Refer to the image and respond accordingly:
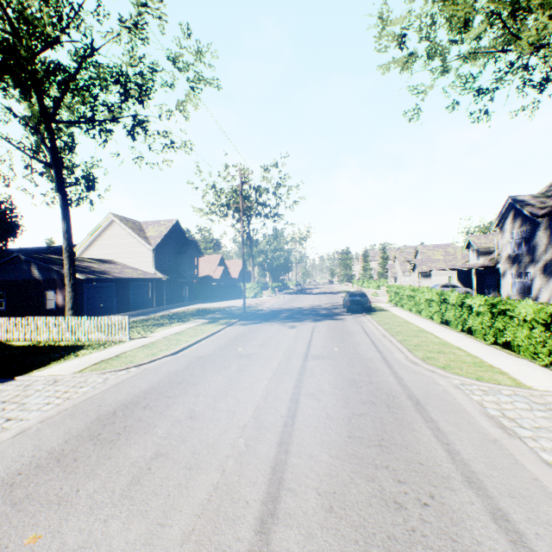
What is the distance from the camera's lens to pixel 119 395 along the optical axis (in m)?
7.09

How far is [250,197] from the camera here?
3766cm

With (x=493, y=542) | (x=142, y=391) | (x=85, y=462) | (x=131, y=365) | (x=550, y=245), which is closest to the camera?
(x=493, y=542)

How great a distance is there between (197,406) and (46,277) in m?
23.8

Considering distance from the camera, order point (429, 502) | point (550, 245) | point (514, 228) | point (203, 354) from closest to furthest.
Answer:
point (429, 502) → point (203, 354) → point (550, 245) → point (514, 228)

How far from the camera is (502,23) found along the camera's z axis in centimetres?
1273

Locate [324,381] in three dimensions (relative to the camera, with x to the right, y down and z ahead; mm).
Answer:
(1337, 2898, 7570)

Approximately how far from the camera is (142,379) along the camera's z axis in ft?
26.8

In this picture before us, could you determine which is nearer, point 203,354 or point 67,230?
point 203,354

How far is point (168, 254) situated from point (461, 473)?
35867 millimetres

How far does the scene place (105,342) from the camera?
44.3ft

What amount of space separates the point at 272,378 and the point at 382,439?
373cm

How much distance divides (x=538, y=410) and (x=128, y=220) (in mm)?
39007

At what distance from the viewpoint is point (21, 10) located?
11227 mm

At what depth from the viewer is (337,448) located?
15.1 ft

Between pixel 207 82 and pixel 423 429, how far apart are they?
19976 mm

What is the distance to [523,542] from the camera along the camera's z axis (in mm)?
2902

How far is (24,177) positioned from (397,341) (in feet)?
80.2

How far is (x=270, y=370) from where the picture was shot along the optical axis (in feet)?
28.5

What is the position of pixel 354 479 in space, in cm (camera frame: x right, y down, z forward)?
(110, 287, 390)

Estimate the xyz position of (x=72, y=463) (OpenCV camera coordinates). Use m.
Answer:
(-3.29, 3.02, 4.45)

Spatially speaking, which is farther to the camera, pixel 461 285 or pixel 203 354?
pixel 461 285

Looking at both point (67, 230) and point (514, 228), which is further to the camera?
point (514, 228)
